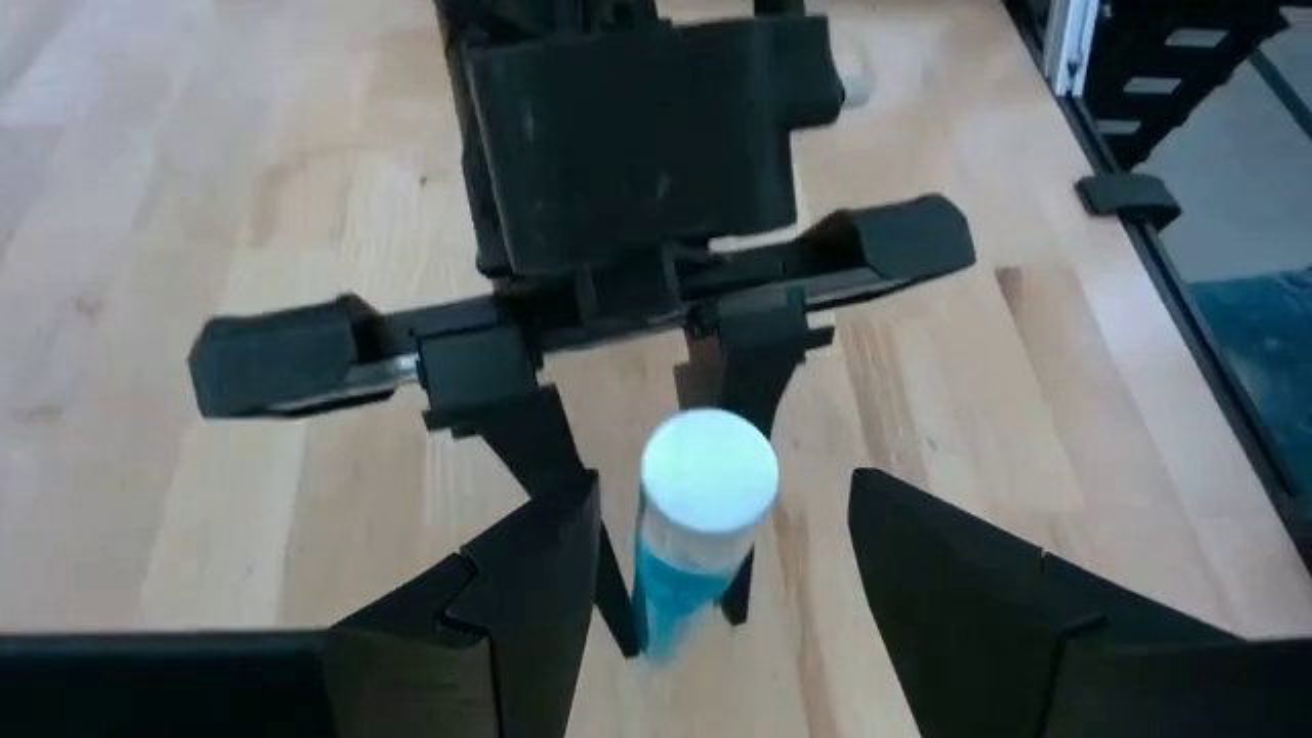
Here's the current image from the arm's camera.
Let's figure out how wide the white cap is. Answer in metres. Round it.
0.02
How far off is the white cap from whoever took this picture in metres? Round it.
0.11
